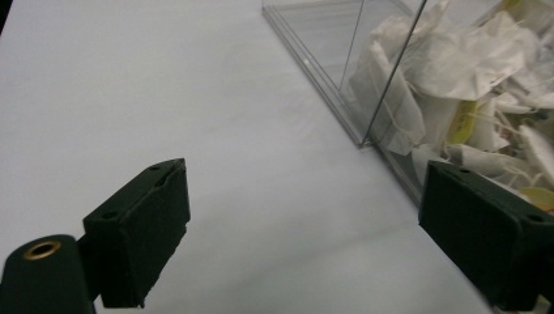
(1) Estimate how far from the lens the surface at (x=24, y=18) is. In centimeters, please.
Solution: 25cm
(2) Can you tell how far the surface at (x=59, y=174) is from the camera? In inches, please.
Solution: 6in
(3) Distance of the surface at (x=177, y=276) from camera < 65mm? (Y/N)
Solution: N
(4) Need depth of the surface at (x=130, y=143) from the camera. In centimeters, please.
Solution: 17cm
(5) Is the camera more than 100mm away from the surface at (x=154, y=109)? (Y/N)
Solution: Y
